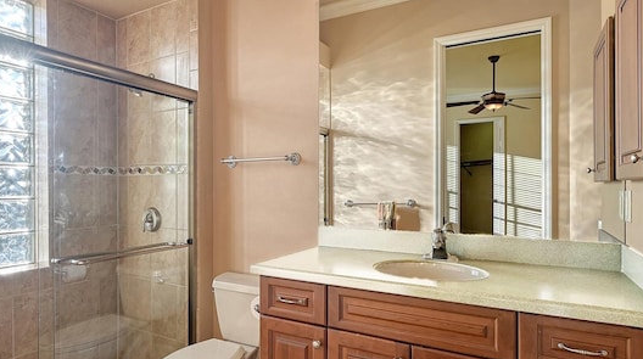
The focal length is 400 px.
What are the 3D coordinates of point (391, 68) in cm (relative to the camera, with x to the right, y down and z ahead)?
(34, -54, 193)

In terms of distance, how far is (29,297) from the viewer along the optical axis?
2.21 meters

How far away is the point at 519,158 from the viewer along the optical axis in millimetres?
1636

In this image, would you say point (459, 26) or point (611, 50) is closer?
point (611, 50)

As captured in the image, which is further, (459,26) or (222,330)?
(222,330)

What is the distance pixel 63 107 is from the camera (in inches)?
79.0

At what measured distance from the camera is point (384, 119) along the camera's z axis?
1939 millimetres

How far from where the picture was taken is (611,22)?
4.44 feet

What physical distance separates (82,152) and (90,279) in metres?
0.68

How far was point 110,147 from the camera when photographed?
2.21 metres

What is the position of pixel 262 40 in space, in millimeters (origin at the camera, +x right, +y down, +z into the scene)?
(-342, -804, 2322)

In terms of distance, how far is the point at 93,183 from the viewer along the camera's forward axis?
2.13m

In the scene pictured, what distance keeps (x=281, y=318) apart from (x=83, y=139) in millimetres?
1479

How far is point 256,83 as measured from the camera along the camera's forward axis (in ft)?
7.66

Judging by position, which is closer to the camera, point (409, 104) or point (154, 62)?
point (409, 104)

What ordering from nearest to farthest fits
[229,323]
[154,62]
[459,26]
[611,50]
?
[611,50] → [459,26] → [229,323] → [154,62]

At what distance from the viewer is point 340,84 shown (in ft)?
6.80

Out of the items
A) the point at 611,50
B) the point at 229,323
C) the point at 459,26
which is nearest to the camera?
the point at 611,50

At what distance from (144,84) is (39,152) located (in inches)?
34.1

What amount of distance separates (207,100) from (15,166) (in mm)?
1143

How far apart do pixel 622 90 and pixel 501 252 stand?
75cm

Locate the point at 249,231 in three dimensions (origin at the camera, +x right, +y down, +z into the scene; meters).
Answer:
(-0.43, 0.31, 2.35)

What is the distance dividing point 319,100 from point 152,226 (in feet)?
3.97
